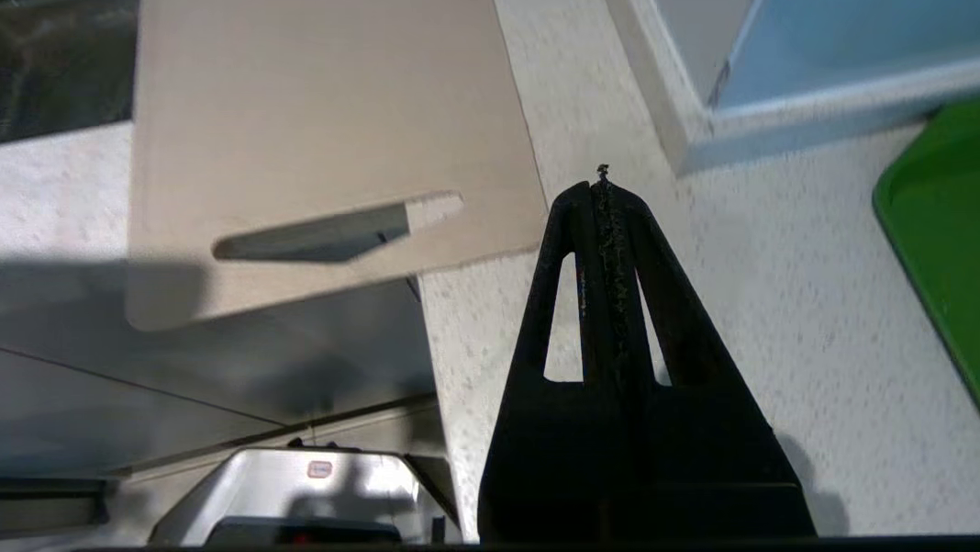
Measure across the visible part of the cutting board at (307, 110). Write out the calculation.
Real size ~ 25.5 cm
Opposite edges: (135, 110), (520, 110)
Apparent size = 520 - 135 = 385 px
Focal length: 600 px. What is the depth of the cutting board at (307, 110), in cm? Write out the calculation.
Distance = focal length * real size / apparent size = 600 * 25.5 / 385 = 39.7 cm
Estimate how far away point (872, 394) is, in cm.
31.3
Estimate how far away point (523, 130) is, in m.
0.38
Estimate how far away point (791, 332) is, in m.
0.33
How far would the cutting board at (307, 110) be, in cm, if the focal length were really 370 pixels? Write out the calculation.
Distance = focal length * real size / apparent size = 370 * 25.5 / 385 = 24.5 cm
